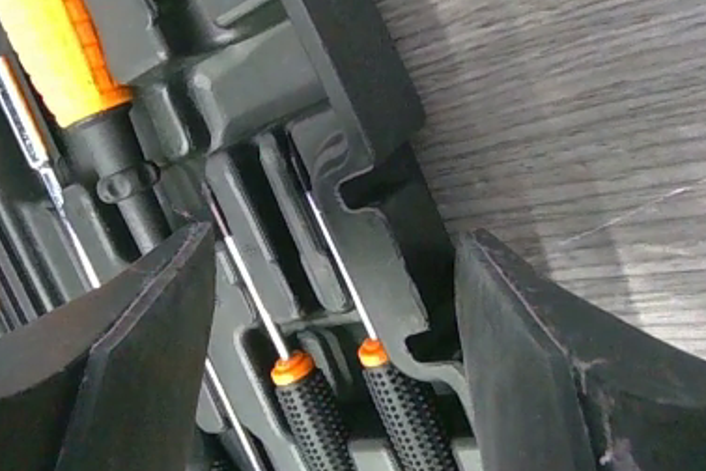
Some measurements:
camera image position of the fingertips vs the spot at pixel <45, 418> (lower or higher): higher
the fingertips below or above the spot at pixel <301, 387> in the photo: above
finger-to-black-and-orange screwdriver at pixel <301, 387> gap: 4 centimeters
